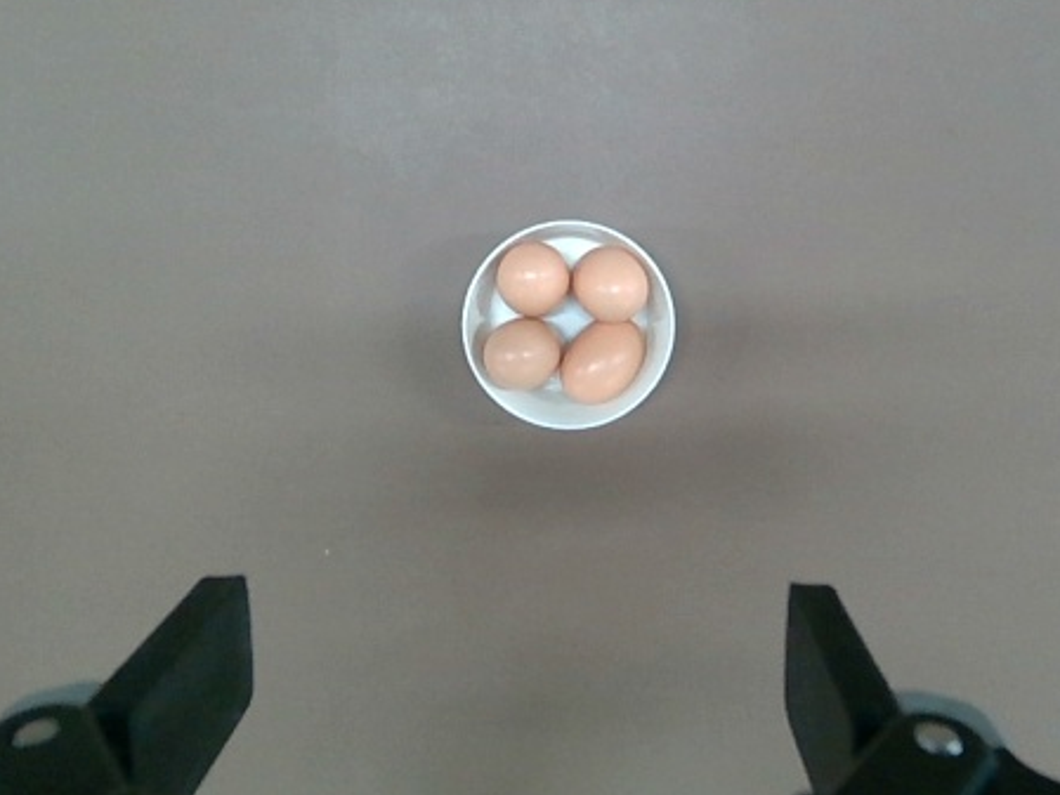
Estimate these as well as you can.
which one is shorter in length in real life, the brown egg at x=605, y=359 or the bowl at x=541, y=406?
brown egg
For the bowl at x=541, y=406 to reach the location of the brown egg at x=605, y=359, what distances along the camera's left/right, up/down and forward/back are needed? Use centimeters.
right 3.6, then up 2.8, then back 1.0
